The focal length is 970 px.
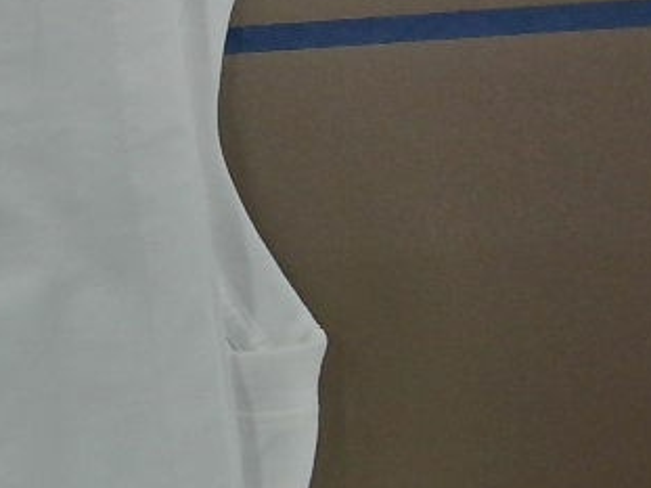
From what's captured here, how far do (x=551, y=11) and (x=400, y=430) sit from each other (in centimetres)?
15.5

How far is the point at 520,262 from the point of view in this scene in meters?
0.336

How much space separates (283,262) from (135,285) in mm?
51

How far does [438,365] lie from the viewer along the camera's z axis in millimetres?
329

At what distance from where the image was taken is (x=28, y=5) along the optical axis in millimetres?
336

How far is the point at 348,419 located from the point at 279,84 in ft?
0.388

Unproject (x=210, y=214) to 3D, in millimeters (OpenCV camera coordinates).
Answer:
(-39, -10, 330)

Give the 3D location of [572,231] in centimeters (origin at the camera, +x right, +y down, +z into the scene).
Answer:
(8.2, -0.4, 33.8)

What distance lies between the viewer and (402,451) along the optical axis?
324 mm

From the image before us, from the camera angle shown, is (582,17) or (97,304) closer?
(97,304)

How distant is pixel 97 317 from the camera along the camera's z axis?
321 millimetres

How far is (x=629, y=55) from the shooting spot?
0.349 meters

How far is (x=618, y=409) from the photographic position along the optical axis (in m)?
0.330

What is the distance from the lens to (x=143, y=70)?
0.335m

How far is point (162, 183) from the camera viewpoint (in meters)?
0.329

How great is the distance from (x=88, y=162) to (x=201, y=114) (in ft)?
0.141

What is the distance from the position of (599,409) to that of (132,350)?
0.155 meters

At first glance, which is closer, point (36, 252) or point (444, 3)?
point (36, 252)

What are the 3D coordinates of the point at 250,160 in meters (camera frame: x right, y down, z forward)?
(-0.026, -0.029, 0.336)

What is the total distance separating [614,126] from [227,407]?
16.3 cm
